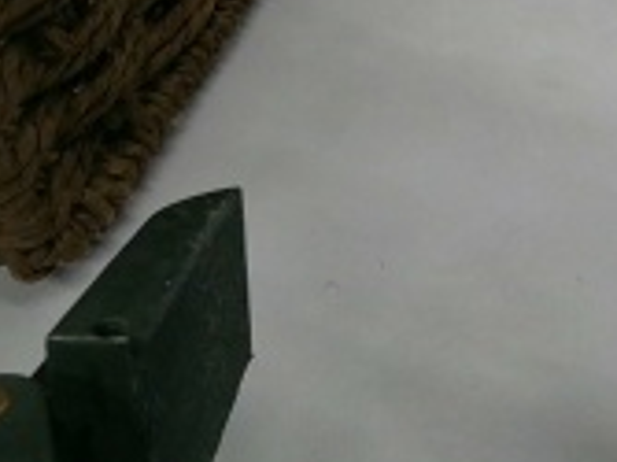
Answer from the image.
> If I'm looking through this camera, how far away is the surface at <253, 197>? (in mm) Just the number.
152
> depth from camera for the surface at <411, 205>
(in mm) Just the number.
148
> Along the viewing direction, how far away is the surface at <456, 46>? (in mm) Just the number.
170
> Depth reading at the surface at <604, 460>? (in mm) Just the number.
118
> Is the separation between the surface at <179, 42> and the camera under 110 mm?
No
> What's the distance from my viewpoint to the surface at <175, 378>? (in mm) Just the number.
75
> Can you estimate how far the surface at <179, 42> is from the surface at <604, 460>? (in mm) Just the number.
103
